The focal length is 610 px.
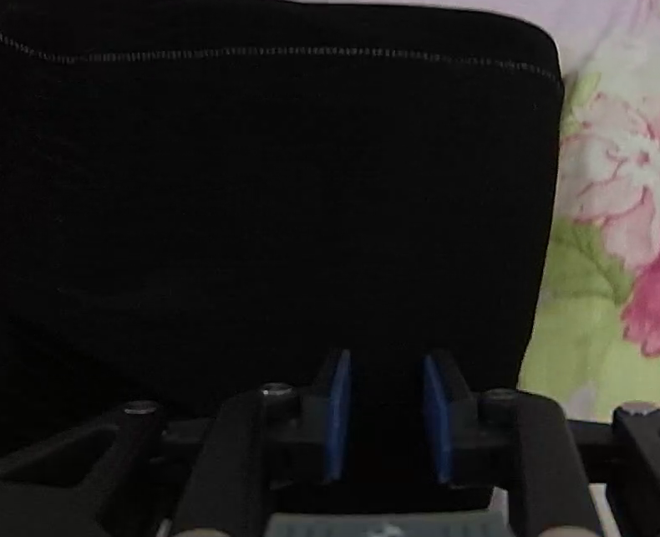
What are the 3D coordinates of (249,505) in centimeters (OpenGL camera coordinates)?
(-1.0, -2.8, -6.9)

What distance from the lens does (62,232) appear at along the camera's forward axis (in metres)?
0.208

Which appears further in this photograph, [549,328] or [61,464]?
[549,328]

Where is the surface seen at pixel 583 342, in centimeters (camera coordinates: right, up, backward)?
(8.8, -2.7, -20.3)

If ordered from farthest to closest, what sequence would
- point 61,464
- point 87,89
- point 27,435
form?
point 87,89
point 27,435
point 61,464

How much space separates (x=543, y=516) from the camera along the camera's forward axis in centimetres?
6.3

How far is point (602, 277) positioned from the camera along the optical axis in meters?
0.213

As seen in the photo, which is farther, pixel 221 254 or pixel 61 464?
pixel 221 254

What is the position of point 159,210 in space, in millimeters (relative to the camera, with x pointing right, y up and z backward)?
(-58, 19, -206)

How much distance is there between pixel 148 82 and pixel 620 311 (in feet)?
0.642

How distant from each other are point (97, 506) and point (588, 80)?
27.7 centimetres

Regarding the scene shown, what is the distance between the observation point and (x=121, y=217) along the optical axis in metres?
0.207

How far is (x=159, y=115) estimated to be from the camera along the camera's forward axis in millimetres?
218

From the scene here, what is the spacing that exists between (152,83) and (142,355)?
104mm

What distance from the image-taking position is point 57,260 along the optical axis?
204 millimetres

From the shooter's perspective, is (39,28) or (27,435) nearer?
(27,435)

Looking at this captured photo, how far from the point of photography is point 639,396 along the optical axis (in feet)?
0.624

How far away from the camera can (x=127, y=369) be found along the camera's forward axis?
18.9 cm

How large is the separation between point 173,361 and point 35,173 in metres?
0.097

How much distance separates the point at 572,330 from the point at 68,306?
0.174 meters

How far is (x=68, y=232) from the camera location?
208mm

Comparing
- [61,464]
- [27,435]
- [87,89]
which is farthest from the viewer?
[87,89]

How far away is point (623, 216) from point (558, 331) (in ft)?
0.185
